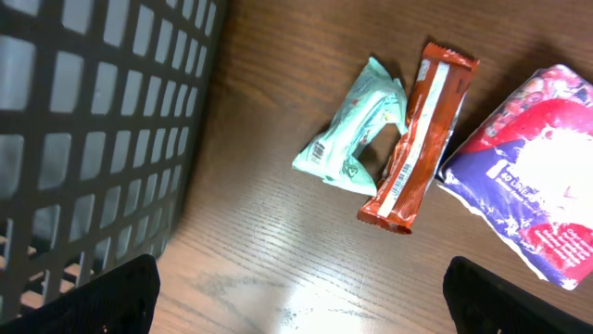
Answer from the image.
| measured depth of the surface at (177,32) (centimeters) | 20.7 |
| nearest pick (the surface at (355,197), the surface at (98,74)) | surface at (98,74) |
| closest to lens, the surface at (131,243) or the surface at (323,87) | surface at (131,243) |
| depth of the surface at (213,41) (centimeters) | 28.1 |
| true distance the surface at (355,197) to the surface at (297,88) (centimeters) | 12.4 |
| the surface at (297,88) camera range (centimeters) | 30.3 |
